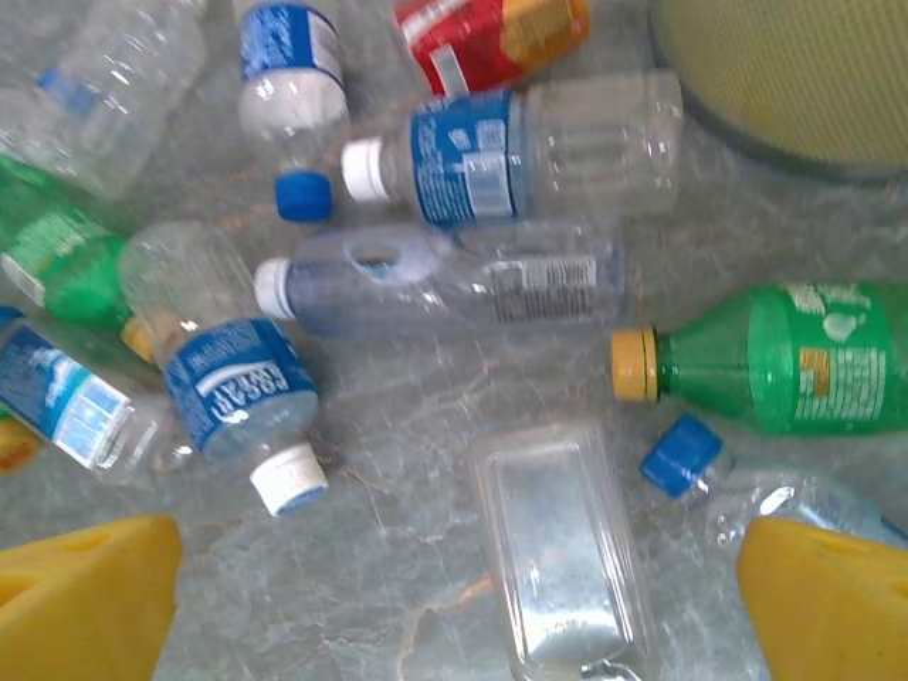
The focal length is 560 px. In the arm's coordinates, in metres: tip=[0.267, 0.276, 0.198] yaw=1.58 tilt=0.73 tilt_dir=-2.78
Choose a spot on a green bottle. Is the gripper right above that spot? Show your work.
Green bottle: pixel (792, 358)
Where the gripper would land: (557, 500)
Gap right in the image ≈ 0.085 m
Gap up in the image ≈ 0.049 m
Image right, in the arm's axes = (cos(yaw), sin(yaw)) = (cos(1.58), sin(1.58)) = (-0.009, 1.000)
Image up, in the arm's axes = (-sin(yaw), cos(yaw)) = (-1.000, -0.009)
Move = gap right * image right + gap up * image up = 0.085 * (-0.009, 1.000) + 0.049 * (-1.000, -0.009) = (-0.050, 0.085) m
Goal = tip + move = (0.267, 0.276) + (-0.050, 0.085) = (0.217, 0.361) m
Distance to move = sqrt((-0.050)^2 + 0.085^2) = 0.099 m
Lined up (within 0.02 m)? 0.099 >= 0.02, so no
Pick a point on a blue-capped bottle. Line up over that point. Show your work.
Blue-capped bottle: pixel (294, 117)
Where the gripper would land: (557, 500)
Gap right in the image ≈ -0.134 m
Gap up in the image ≈ 0.196 m
Image right, in the arm's axes = (cos(yaw), sin(yaw)) = (cos(1.58), sin(1.58)) = (-0.009, 1.000)
Image up, in the arm's axes = (-sin(yaw), cos(yaw)) = (-1.000, -0.009)
Move = gap right * image right + gap up * image up = -0.134 * (-0.009, 1.000) + 0.196 * (-1.000, -0.009) = (-0.195, -0.136) m
Goal = tip + move = (0.267, 0.276) + (-0.195, -0.136) = (0.072, 0.140) m
Distance to move = sqrt((-0.195)^2 + (-0.136)^2) = 0.238 m
Already lined up (within 0.02 m)? 0.238 >= 0.02, so no
